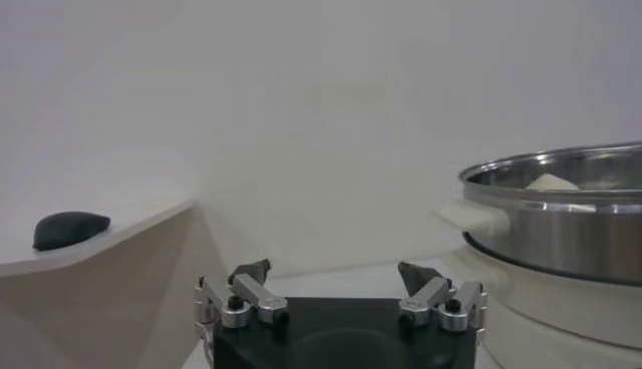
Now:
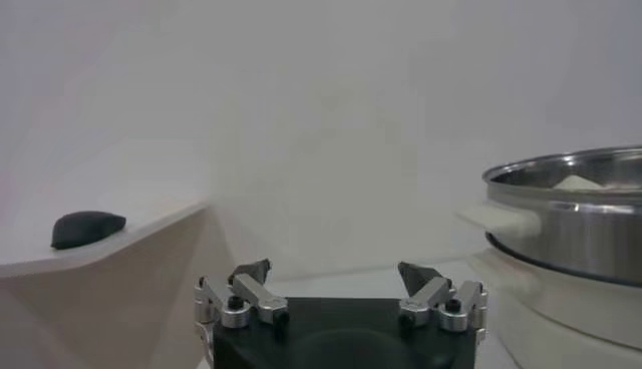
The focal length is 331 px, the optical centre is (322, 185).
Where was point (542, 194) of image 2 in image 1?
[513, 193]
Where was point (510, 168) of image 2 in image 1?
[486, 168]
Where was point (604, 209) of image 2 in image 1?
[569, 207]
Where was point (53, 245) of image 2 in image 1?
[35, 246]
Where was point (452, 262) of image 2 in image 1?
[433, 259]
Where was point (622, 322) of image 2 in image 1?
[583, 315]
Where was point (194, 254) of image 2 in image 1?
[181, 253]
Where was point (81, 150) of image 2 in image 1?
[66, 150]
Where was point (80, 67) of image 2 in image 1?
[63, 66]
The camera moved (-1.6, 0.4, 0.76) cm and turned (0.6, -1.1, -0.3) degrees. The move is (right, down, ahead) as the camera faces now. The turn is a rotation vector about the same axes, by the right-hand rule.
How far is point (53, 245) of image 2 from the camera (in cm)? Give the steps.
Match in image 1: (35, 246)
Lens distortion: small
Without the rotation = (35, 246) rotated by (-0.6, 1.1, 0.3) degrees = (45, 247)
Disparity in x = 45 - 53 = -8 px, too small to triangulate
Depth: about 43.3 cm
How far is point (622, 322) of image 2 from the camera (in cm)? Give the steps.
Match in image 1: (583, 315)
Lens distortion: small
Without the rotation = (583, 315) rotated by (-0.6, 1.1, 0.3) degrees = (594, 322)
Disparity in x = 594 - 622 = -28 px
Pixels from centre = 594 - 322 = 272 px
Depth = (focal length * move right - pixels from centre * move ahead) / disparity = (331 * (-1.6) - 272 * 0.76) / (-28) = (-529.6 - 206.72) / (-28) = -736.32 / (-28) = 26.3 cm
